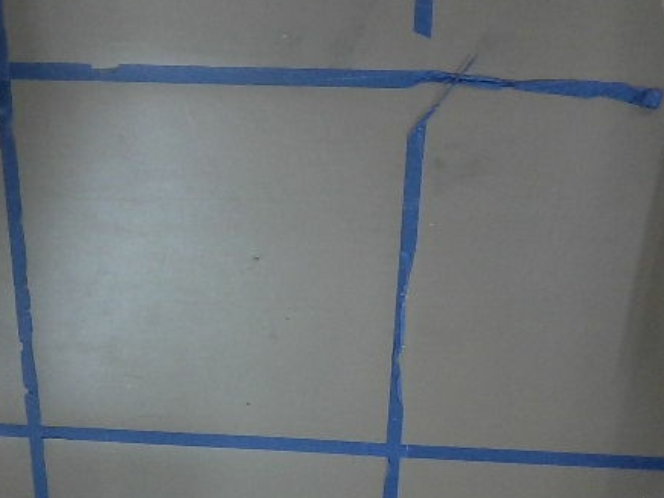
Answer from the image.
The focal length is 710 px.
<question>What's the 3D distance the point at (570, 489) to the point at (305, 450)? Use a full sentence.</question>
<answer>From the point at (570, 489) to the point at (305, 450) it is 17.5 cm.</answer>
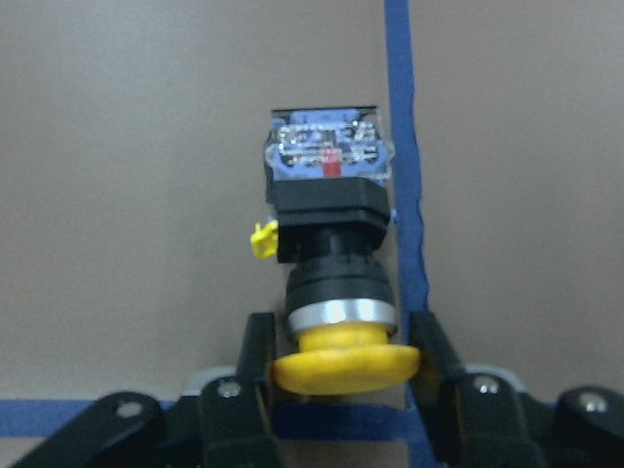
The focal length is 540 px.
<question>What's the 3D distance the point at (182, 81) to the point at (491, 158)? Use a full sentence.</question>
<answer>From the point at (182, 81) to the point at (491, 158) it is 11.3 cm.</answer>
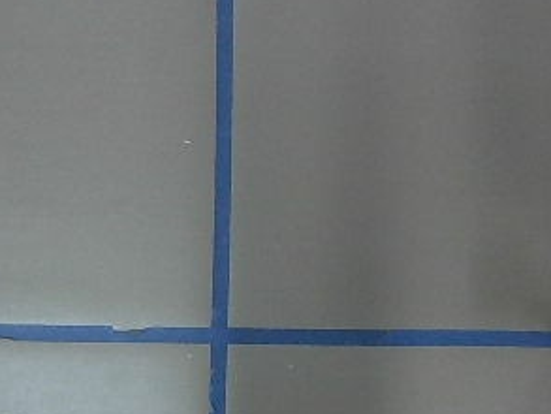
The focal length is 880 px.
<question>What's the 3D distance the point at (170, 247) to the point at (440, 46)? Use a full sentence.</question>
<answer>From the point at (170, 247) to the point at (440, 46) it is 20.5 cm.</answer>
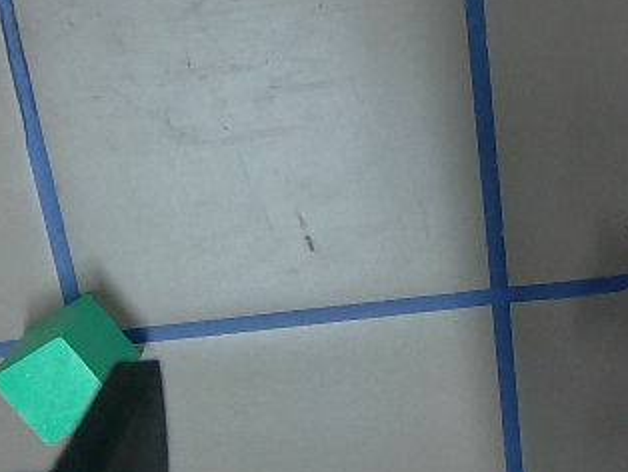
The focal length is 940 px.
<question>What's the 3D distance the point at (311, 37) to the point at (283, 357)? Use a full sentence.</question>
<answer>From the point at (311, 37) to the point at (283, 357) it is 18.6 cm.</answer>
